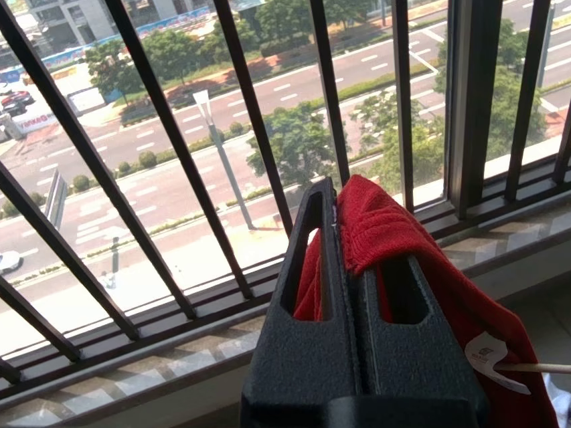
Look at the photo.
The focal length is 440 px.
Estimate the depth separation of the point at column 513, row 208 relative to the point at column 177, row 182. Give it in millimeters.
Around 238 mm.
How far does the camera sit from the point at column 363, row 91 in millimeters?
Around 754 mm.
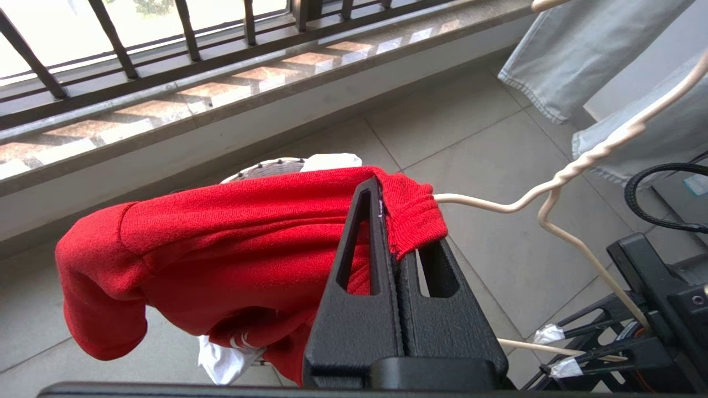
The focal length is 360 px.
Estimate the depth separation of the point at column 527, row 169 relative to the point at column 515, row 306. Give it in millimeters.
Around 230 mm.
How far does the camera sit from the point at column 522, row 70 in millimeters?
Around 816 mm.
